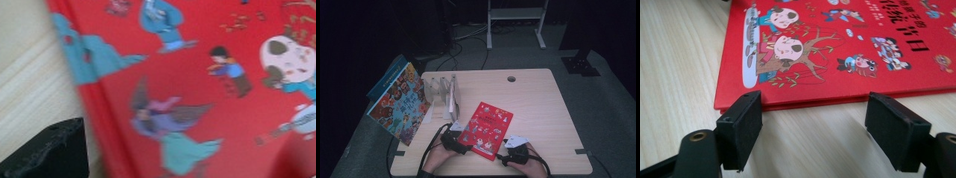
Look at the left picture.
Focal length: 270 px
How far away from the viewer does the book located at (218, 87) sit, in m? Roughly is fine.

Looks like 0.11 meters.

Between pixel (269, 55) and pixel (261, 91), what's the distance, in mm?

I get 19 millimeters.

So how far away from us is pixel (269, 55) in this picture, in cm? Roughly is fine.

Estimated at 11 centimeters.

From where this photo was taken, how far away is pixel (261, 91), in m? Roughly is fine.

About 0.10 meters.

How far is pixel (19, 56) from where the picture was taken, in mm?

About 126 millimeters from the camera.

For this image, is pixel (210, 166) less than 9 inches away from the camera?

yes

